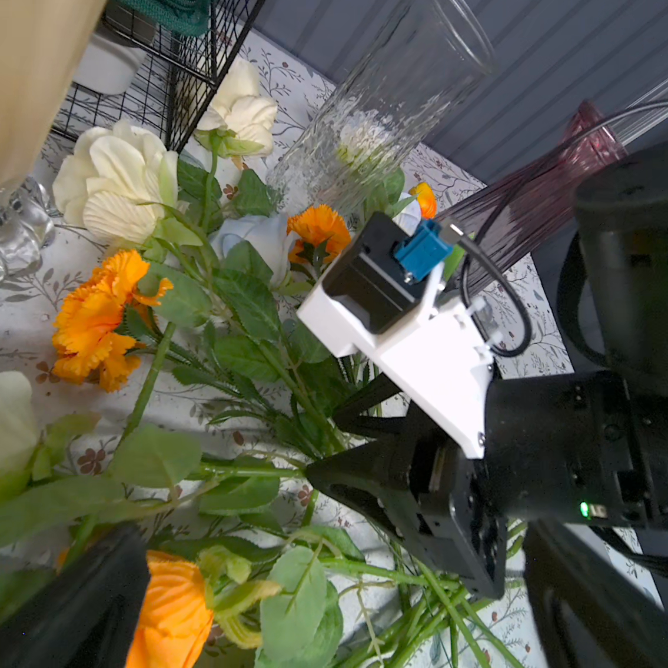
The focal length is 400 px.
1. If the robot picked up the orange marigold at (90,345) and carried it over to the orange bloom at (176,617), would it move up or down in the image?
Down.
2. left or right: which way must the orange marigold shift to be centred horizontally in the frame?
Right.
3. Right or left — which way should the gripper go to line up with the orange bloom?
Left.
